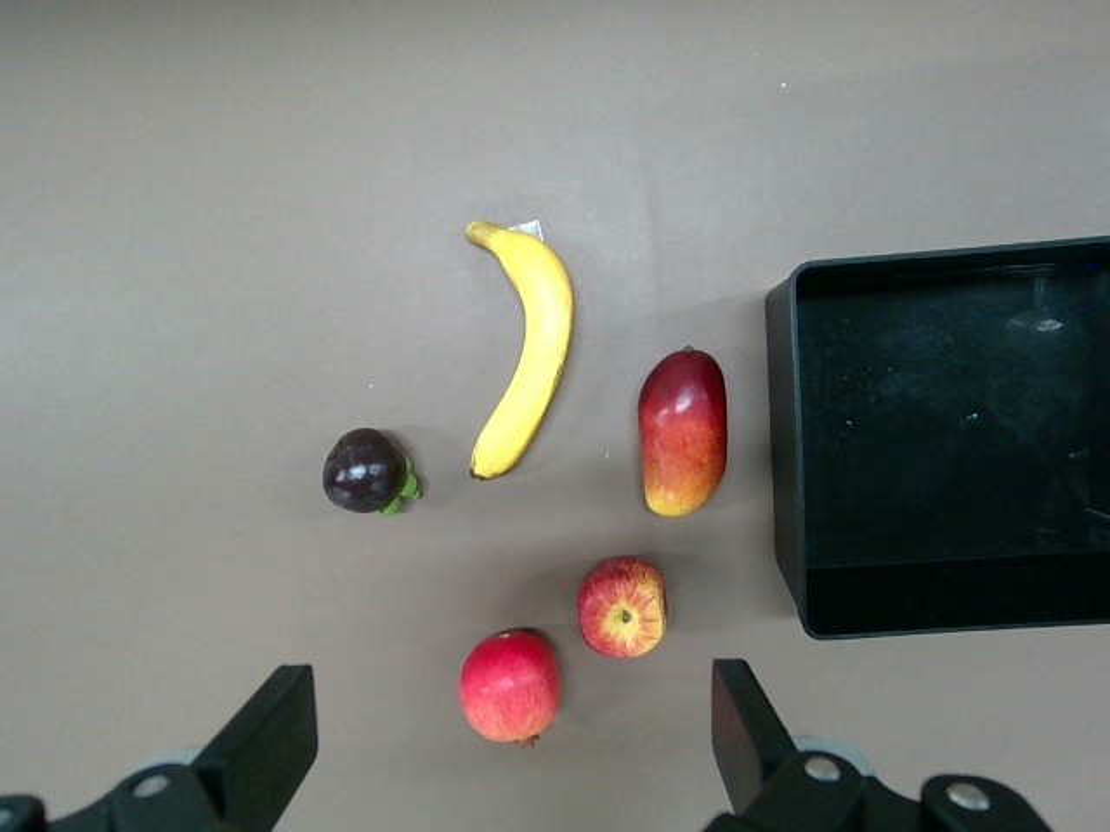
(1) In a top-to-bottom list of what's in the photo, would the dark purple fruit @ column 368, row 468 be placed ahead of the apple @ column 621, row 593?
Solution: yes
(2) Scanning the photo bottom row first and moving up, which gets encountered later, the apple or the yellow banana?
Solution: the yellow banana
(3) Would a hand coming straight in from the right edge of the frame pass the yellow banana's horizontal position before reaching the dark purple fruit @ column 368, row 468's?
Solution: yes
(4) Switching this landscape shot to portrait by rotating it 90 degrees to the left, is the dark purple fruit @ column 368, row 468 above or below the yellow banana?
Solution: below
